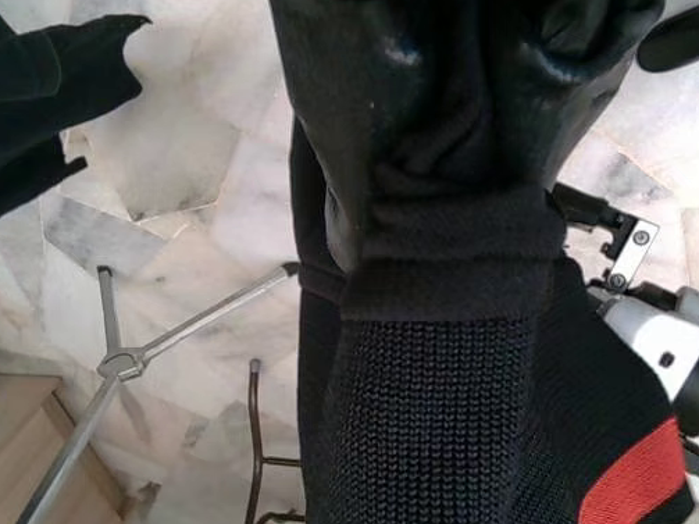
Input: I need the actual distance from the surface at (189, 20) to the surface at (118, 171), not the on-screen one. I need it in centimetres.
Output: About 32.3 centimeters.
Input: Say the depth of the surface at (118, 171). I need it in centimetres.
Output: About 107.0 centimeters.
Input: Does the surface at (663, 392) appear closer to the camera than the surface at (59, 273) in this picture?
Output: Yes.
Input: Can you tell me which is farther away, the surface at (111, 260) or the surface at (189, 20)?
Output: The surface at (111, 260).
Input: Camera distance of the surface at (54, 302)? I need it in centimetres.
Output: About 129.4 centimeters.
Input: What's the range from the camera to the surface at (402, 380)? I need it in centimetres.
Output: About 6.8 centimeters.
